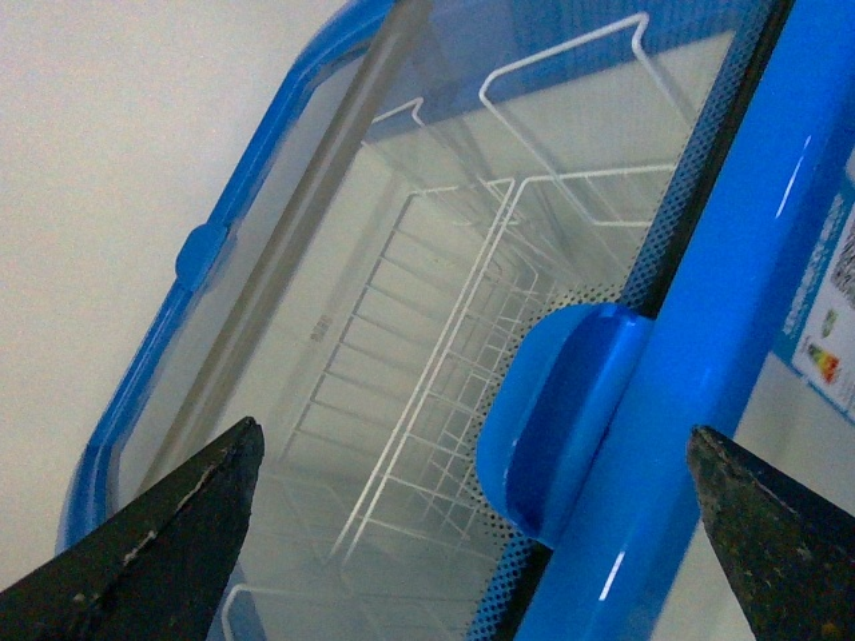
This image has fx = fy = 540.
With respect to the fingers, the blue lid handle @ (x=561, y=414) is located on the right.
Depth-wise, along the approach, the blue lid handle @ (x=561, y=414) lies in front of the fingers by fifty-one millimetres.
